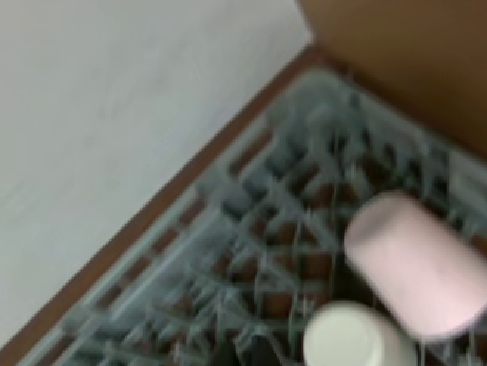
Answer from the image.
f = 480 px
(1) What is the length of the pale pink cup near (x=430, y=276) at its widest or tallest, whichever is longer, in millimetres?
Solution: It's 103 millimetres long.
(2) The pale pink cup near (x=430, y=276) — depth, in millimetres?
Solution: Roughly 311 millimetres from the viewpoint.
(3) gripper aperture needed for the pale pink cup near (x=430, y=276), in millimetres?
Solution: 66 millimetres
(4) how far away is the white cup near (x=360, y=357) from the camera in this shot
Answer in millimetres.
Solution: Estimated at 328 millimetres.
